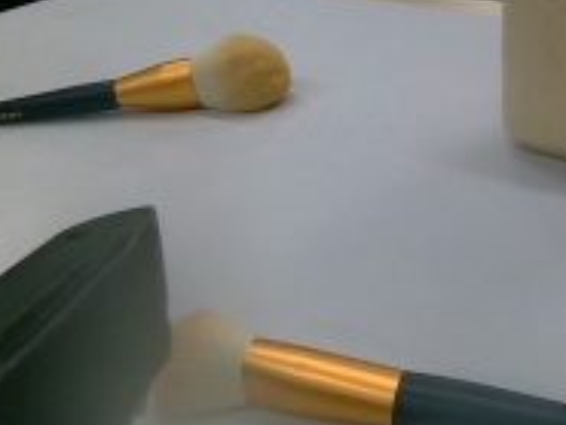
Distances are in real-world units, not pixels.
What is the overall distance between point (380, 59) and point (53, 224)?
222 millimetres

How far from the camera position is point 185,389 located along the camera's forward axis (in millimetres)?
205

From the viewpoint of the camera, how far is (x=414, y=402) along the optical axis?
18.3 cm

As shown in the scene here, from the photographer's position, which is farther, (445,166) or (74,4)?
(74,4)

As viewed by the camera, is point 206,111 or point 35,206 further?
point 206,111

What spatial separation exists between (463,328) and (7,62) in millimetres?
414

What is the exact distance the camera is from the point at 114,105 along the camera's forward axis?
0.403 m

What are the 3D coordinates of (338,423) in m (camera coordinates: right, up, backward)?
(0.017, -0.061, -0.197)

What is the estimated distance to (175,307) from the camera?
0.844 feet

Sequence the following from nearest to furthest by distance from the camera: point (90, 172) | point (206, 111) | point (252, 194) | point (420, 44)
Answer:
point (252, 194) < point (90, 172) < point (206, 111) < point (420, 44)

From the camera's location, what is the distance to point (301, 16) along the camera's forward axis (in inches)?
20.81

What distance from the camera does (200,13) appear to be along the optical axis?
563 millimetres

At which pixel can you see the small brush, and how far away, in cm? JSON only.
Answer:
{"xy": [454, 408], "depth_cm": 17.9}

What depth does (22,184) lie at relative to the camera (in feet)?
1.162

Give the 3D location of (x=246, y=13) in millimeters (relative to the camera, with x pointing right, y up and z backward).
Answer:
(-27, 161, -549)

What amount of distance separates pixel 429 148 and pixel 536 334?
5.32 inches

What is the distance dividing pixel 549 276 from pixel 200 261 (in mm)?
136

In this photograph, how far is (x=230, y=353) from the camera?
0.203 meters
